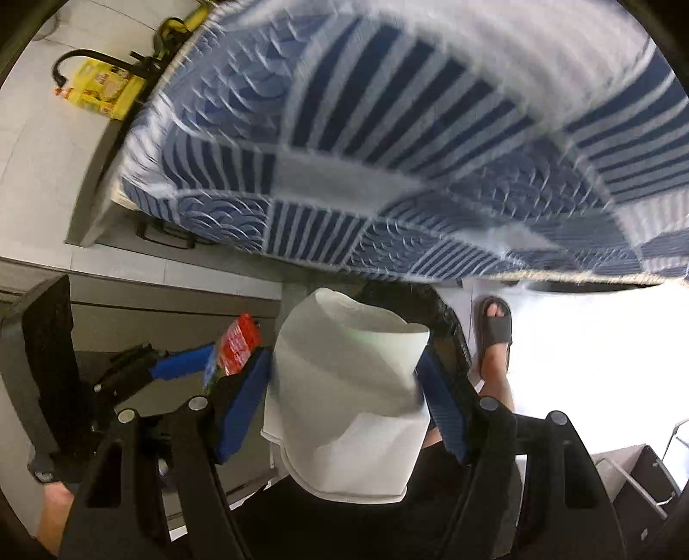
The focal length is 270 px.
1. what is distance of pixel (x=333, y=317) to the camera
9.5 cm
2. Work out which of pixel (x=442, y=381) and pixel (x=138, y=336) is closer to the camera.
pixel (x=442, y=381)
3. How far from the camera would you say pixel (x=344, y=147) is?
9.9 cm
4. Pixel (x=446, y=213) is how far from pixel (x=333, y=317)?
11.6 cm
